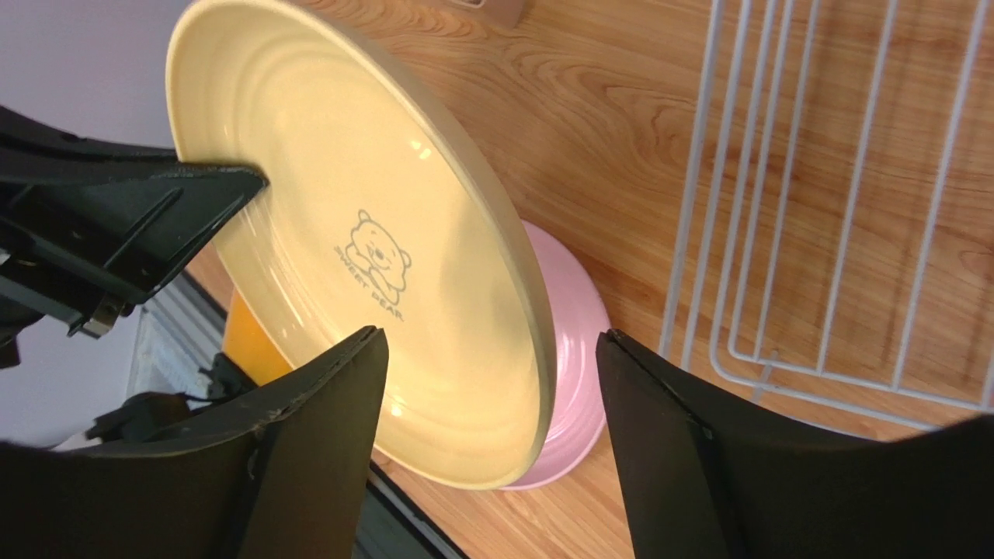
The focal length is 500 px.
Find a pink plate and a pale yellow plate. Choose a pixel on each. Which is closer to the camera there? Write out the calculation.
Pink plate: at (581, 323), depth ≈ 32.7 cm
Pale yellow plate: at (377, 241), depth ≈ 19.4 cm
Comparison: 19.4 < 32.7
Answer: pale yellow plate
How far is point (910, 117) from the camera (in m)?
0.242
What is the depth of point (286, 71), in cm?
17.0
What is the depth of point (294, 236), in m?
0.237
